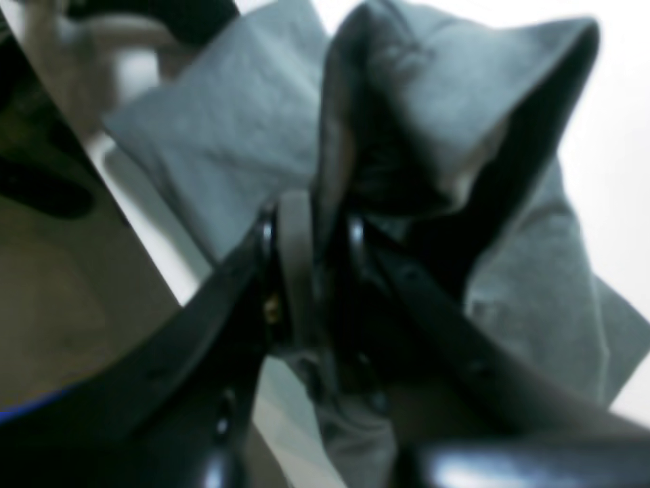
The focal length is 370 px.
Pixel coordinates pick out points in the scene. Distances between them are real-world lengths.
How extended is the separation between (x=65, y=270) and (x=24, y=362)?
0.858 ft

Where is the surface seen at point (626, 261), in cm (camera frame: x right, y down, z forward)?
(17.3, 1.0, 21.2)

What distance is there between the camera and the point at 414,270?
8.4 centimetres

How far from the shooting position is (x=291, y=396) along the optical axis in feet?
0.676

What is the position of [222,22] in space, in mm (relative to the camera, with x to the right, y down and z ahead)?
(-61, -131, 218)

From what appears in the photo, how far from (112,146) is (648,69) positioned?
32.1 centimetres

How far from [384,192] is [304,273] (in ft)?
0.127

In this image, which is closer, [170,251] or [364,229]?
[364,229]

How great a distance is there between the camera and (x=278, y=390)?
20.6cm

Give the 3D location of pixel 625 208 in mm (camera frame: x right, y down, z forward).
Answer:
(173, -20, 214)

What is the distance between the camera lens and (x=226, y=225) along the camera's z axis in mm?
183

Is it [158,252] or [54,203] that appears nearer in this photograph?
[158,252]

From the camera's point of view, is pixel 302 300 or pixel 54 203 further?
pixel 54 203

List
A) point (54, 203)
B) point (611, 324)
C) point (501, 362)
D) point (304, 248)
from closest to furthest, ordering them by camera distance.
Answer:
point (501, 362) → point (304, 248) → point (611, 324) → point (54, 203)

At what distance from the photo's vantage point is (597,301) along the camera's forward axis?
0.653 ft

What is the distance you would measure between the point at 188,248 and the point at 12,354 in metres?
1.067

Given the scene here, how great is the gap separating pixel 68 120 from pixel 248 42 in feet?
0.406

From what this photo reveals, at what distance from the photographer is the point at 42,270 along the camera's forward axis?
946 millimetres

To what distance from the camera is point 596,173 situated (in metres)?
0.215

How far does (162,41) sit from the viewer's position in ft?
0.736

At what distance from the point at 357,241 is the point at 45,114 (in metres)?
1.192

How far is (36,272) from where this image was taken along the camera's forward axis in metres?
0.947

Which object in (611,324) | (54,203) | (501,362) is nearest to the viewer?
(501,362)
